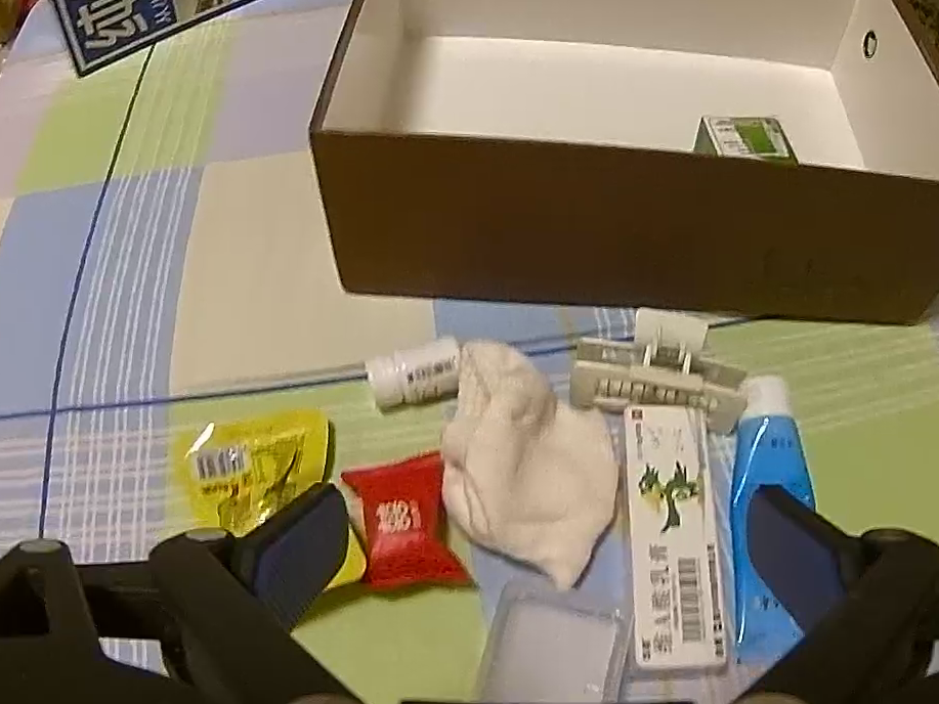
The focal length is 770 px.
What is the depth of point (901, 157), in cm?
45.4
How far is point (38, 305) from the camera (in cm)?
38.7
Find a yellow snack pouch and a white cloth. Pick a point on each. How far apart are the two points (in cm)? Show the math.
Yellow snack pouch: pixel (241, 468), depth ≈ 34.0 cm
White cloth: pixel (530, 473), depth ≈ 32.4 cm
Difference in the image plane ≈ 14.0 cm
Depth difference = 34.0 - 32.4 = 1.6 cm
Total distance = √(difference in the image plane² + depth difference²) = √(14.0² + 1.6²) = 14.1 cm
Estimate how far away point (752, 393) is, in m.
0.37
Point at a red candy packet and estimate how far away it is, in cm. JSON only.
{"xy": [400, 495], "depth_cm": 32.7}
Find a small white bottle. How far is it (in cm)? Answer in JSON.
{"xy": [417, 376], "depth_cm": 36.7}
